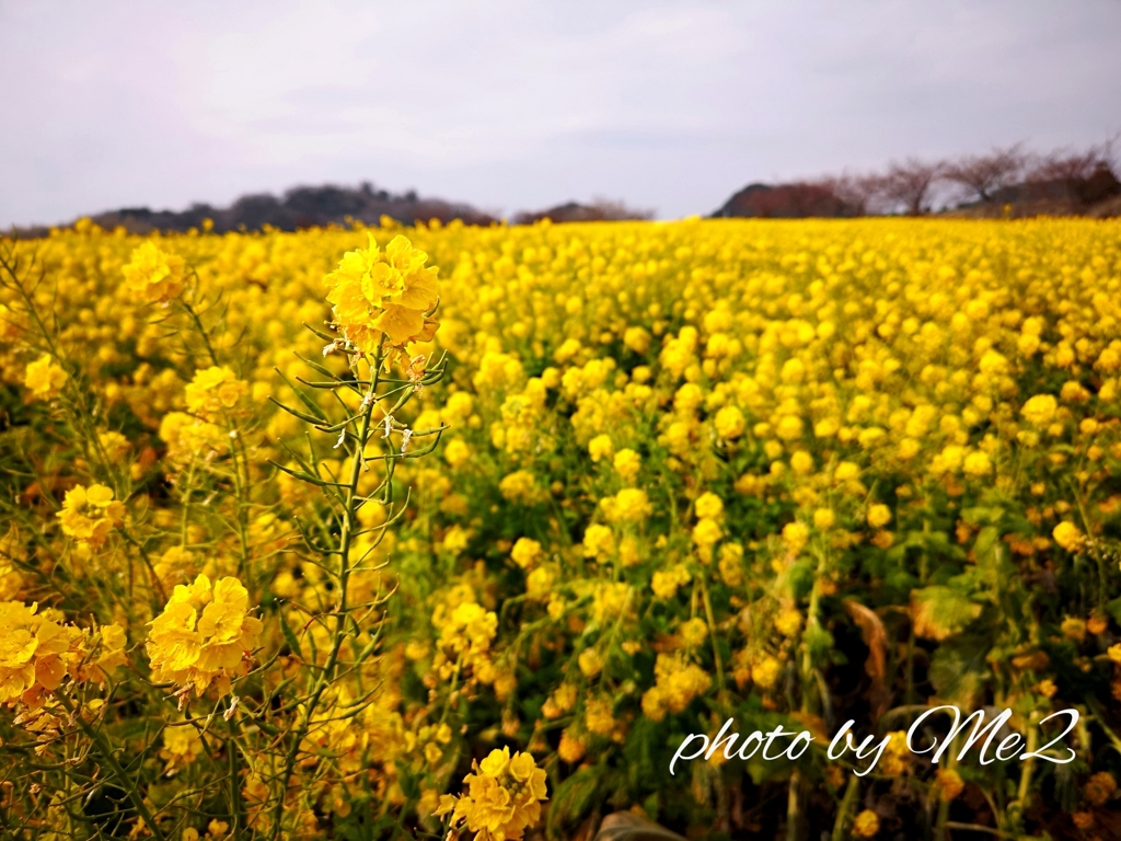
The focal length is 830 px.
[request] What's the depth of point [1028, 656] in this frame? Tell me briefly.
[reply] In this image, the depth of point [1028, 656] is roughly 105.4 centimetres.
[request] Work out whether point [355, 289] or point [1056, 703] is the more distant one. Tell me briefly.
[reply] Between point [355, 289] and point [1056, 703], the one lying at greater depth is point [1056, 703].
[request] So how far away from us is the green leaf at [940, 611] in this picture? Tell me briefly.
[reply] The camera is separated from the green leaf at [940, 611] by 107.6 centimetres.
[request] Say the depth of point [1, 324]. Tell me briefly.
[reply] The depth of point [1, 324] is 107.2 centimetres.
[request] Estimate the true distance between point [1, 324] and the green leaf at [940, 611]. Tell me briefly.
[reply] Measured point to point, point [1, 324] and the green leaf at [940, 611] are 126.6 centimetres apart.
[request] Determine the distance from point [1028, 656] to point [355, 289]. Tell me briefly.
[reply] Straight-line distance, point [1028, 656] to point [355, 289]: 95.8 centimetres.
